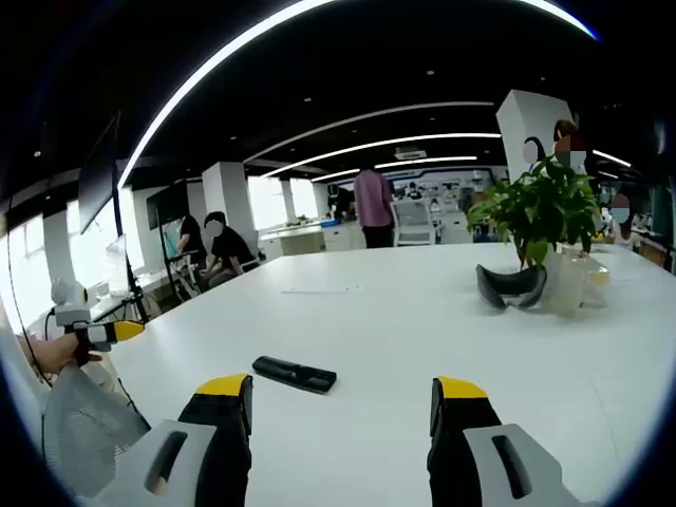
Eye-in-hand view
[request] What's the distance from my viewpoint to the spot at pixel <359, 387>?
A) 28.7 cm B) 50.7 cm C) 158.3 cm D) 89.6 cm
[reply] A)
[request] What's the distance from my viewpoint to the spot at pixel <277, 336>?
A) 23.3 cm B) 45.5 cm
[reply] B)
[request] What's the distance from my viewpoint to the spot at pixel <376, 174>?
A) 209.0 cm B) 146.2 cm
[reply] A)
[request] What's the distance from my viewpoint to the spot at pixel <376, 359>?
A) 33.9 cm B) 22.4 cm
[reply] A)
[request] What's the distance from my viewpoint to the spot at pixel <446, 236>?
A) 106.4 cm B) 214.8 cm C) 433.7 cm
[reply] B)
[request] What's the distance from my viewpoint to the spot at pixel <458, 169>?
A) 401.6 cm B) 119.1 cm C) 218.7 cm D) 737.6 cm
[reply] A)
